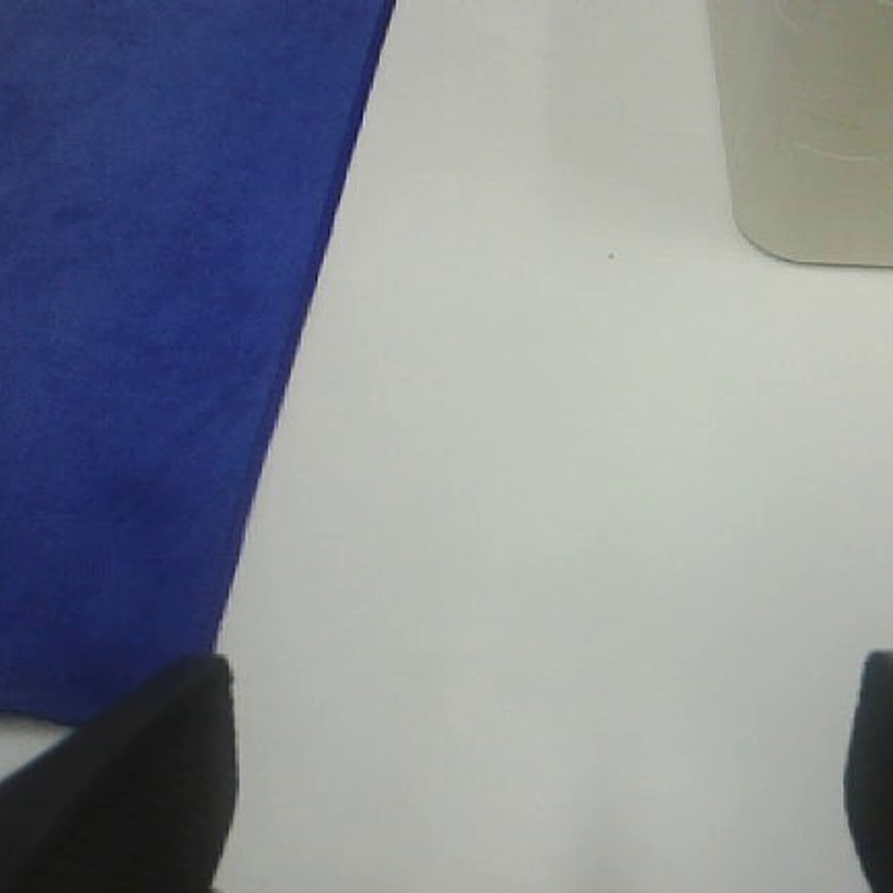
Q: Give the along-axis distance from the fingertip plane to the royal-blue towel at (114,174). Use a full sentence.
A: Counting only the direction the gripper points, the royal-blue towel at (114,174) is ahead of the jaw tips by 0.368 m.
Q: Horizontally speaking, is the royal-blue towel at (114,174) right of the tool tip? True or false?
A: False.
